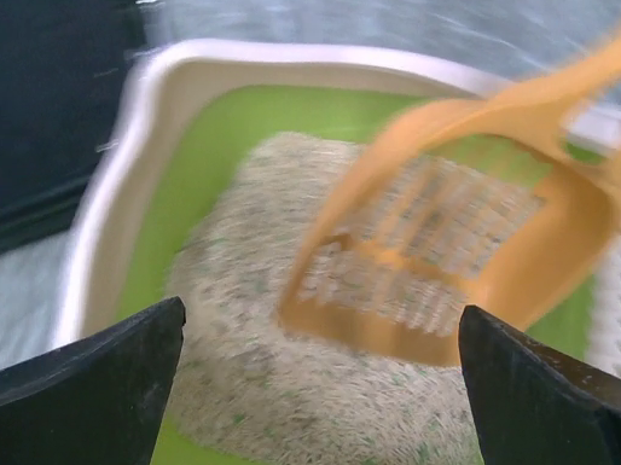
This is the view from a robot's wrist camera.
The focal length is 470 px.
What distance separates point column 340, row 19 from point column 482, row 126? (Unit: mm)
332

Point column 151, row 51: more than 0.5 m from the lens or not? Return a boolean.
false

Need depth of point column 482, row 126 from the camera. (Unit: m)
0.127

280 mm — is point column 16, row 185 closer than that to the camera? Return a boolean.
false

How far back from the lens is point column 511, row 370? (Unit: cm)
9.9

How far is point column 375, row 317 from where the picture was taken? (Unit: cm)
17.3

